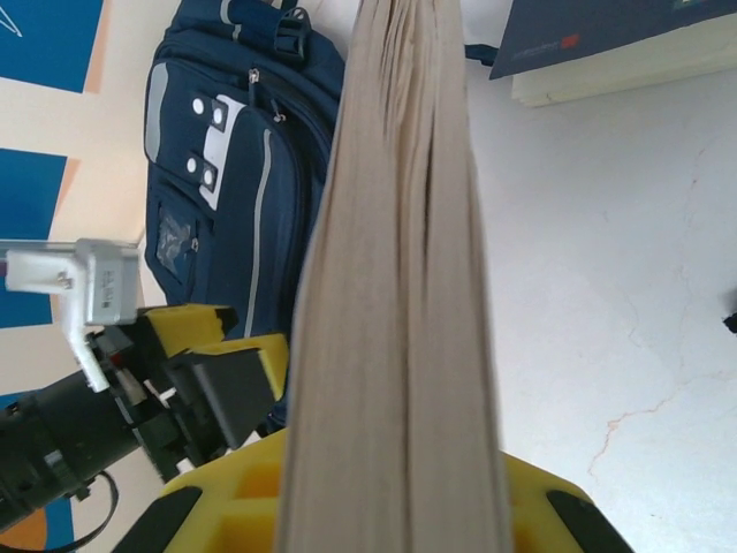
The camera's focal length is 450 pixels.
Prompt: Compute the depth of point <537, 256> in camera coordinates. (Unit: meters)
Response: approx. 0.245m

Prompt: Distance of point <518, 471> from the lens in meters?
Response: approx. 0.068m

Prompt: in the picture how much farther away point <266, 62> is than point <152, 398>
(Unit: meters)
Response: approx. 0.120m

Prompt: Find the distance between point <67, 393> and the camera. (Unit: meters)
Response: approx. 0.239m

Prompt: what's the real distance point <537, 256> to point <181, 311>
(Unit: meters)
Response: approx. 0.238m

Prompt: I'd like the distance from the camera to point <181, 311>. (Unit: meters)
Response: approx. 0.318m

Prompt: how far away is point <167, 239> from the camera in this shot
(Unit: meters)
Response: approx. 0.535m

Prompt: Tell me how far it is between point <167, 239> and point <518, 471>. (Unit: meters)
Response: approx. 0.539m

